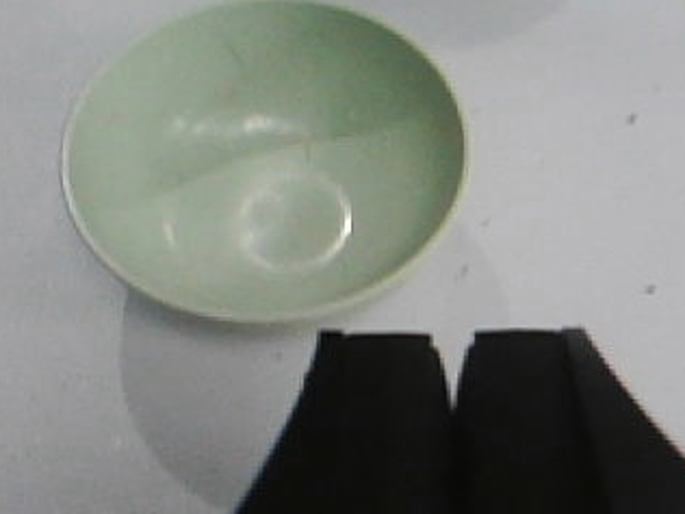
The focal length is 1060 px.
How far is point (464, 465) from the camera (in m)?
0.098
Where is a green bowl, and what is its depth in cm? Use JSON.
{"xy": [263, 159], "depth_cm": 42.4}
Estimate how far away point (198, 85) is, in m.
0.418
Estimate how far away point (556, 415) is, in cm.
10.3
